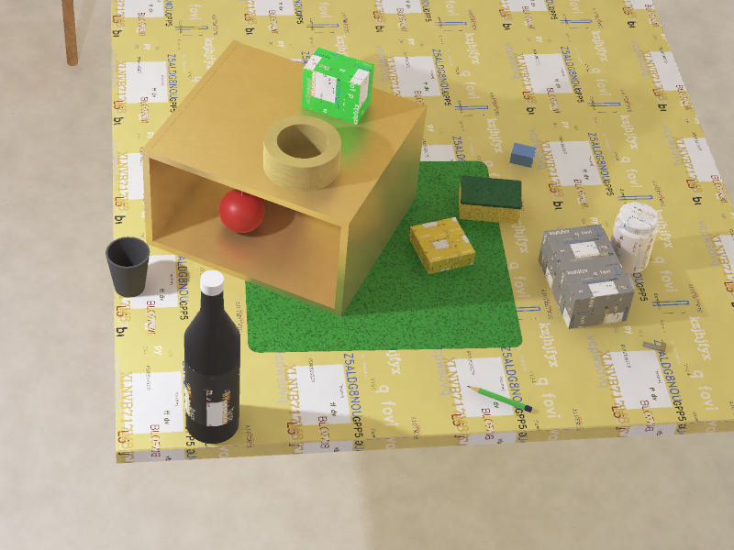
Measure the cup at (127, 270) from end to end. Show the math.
Real size ≈ 9.2 cm
Edges: (127, 236), (127, 297)
Size in pixels = 297 - 236 = 61 px
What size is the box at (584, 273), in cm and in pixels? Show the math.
Real size ≈ 16.6 cm
Edges: (565, 228), (606, 323)
Size in pixels = sqrt((606 - 565)^2 + (323 - 228)^2) = 103 px
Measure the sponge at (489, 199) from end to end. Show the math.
Real size ≈ 10.3 cm
Edges: (458, 197), (521, 202)
Size in pixels = sqrt((521 - 458)^2 + (202 - 197)^2) = 63 px
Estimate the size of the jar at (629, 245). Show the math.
Real size ≈ 10.9 cm
Edges: (623, 269), (642, 204)
Size in pixels = sqrt((642 - 623)^2 + (269 - 204)^2) = 68 px
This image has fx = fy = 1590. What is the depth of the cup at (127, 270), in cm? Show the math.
Depth = focal length * real size / size in pixels = 1590 * 9.2 / 61 = 239.8 cm
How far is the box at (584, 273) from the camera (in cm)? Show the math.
Depth = focal length * real size / size in pixels = 1590 * 16.6 / 103 = 256.3 cm
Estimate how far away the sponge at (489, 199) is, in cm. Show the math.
Depth = focal length * real size / size in pixels = 1590 * 10.3 / 63 = 260.0 cm
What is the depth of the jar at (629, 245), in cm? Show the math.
Depth = focal length * real size / size in pixels = 1590 * 10.9 / 68 = 254.9 cm
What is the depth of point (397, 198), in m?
2.509
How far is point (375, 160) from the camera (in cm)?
238.2
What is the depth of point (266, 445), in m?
2.255
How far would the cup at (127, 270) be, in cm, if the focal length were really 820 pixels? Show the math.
Depth = focal length * real size / size in pixels = 820 * 9.2 / 61 = 123.7 cm
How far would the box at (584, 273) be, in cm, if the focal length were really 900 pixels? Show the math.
Depth = focal length * real size / size in pixels = 900 * 16.6 / 103 = 145.0 cm
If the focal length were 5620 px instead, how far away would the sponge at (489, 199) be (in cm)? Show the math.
Depth = focal length * real size / size in pixels = 5620 * 10.3 / 63 = 918.8 cm
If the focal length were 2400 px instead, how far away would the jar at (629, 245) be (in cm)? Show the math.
Depth = focal length * real size / size in pixels = 2400 * 10.9 / 68 = 384.7 cm
